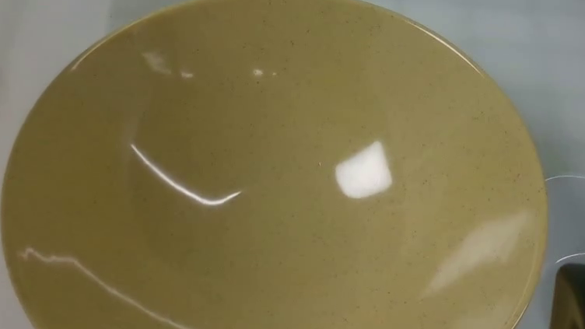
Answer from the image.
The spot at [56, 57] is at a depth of 14.6 in.
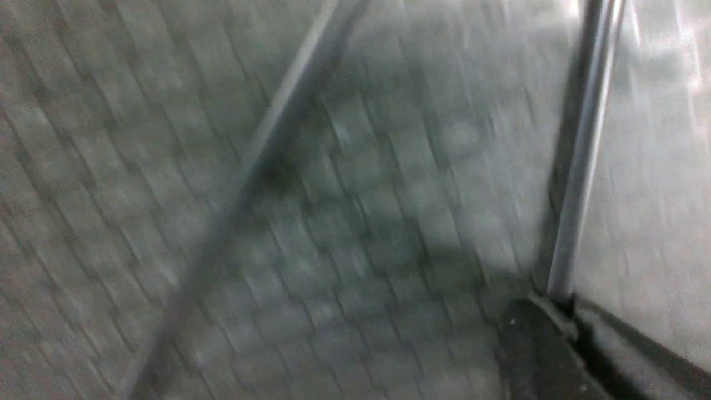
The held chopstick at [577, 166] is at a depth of 4.4 in.
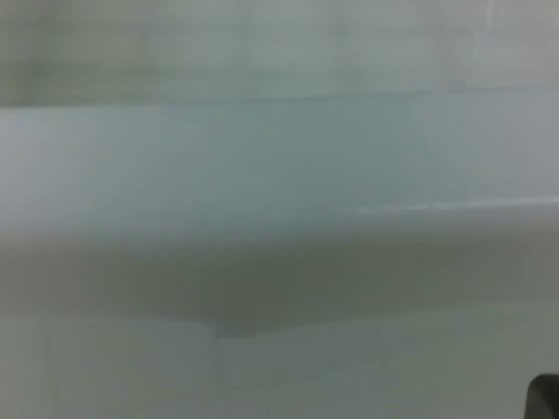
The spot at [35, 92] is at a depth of 15.7 in.
